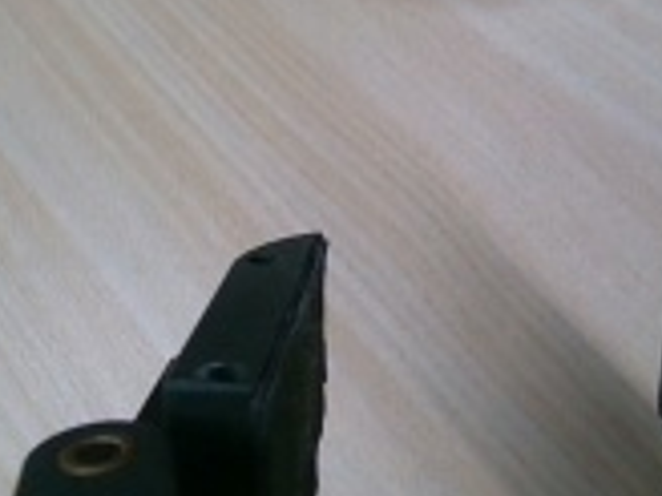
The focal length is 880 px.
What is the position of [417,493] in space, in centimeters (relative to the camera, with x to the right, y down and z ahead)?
(1.3, 3.7, 13.3)

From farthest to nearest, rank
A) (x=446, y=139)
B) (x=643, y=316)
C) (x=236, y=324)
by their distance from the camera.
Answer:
(x=446, y=139), (x=643, y=316), (x=236, y=324)

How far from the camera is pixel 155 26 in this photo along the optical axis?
7.12 inches

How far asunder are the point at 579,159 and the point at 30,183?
0.348 feet

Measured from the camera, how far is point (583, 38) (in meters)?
0.148

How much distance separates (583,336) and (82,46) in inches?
4.65

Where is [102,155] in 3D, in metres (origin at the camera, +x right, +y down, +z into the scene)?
(-0.044, -0.018, 0.175)

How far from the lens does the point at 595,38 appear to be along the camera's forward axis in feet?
0.483

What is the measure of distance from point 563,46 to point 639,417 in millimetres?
65

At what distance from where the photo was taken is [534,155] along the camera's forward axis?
0.144 m

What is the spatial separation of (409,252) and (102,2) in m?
0.090

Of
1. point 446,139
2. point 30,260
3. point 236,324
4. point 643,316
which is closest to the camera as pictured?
point 236,324

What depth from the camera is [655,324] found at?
0.424ft

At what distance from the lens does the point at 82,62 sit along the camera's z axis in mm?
184

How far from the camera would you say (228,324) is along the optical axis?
0.081 metres

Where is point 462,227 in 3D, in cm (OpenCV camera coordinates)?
(2.2, -0.3, 14.5)

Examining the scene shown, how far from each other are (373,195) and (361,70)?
2.5 cm

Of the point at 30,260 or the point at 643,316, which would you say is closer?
the point at 643,316

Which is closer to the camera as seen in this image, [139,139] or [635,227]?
[635,227]

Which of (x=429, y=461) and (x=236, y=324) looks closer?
(x=236, y=324)

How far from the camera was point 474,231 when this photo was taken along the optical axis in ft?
0.472

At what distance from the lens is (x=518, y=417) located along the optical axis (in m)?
0.132

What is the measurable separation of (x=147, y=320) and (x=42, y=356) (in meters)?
0.021
